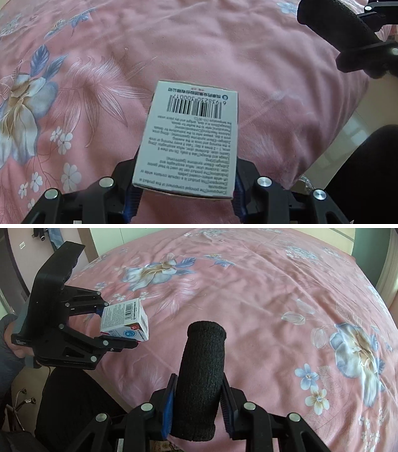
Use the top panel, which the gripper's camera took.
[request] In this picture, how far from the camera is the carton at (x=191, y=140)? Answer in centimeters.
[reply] 8.2 cm
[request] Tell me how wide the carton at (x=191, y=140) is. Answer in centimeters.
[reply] 4.2 cm
